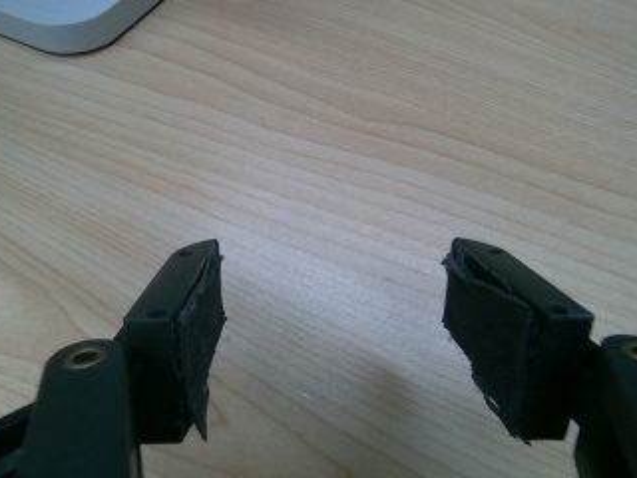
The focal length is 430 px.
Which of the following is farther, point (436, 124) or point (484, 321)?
point (436, 124)

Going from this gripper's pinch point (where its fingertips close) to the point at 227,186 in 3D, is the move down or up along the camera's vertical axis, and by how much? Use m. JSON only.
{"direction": "up", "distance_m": 0.025}

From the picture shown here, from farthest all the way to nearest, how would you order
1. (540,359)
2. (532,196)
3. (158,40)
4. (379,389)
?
(158,40) > (532,196) > (379,389) > (540,359)

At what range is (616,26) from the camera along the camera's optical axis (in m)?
0.23

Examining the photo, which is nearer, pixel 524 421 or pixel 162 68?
pixel 524 421

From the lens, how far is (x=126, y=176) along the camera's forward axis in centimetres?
14.7

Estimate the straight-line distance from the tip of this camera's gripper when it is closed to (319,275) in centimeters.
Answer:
2.3

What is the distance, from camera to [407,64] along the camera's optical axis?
0.20m

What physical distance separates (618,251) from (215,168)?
0.14m

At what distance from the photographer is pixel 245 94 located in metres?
0.17

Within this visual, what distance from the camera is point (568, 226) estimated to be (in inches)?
6.16

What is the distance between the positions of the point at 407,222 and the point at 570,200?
0.211 feet

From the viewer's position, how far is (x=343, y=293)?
133 millimetres

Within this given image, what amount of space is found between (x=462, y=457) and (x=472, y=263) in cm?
5.7

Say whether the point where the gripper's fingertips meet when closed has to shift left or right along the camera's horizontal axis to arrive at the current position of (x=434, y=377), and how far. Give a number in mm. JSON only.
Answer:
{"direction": "right", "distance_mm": 29}

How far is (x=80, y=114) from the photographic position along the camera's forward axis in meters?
0.16

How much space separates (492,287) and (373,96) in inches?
4.85

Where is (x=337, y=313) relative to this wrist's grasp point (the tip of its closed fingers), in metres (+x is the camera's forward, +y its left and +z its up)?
(0.017, -0.002, -0.016)

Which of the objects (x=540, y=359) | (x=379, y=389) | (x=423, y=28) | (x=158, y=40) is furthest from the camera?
(x=423, y=28)

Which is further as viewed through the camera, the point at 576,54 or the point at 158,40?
the point at 576,54

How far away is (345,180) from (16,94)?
0.431ft

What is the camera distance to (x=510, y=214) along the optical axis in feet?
0.51

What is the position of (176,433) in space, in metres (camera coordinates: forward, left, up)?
(0.066, 0.022, -0.030)

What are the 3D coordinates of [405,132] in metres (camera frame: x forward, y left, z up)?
(0.173, -0.034, 0.042)

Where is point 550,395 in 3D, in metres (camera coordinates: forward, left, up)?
(0.071, -0.037, -0.025)

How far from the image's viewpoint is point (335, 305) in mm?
130
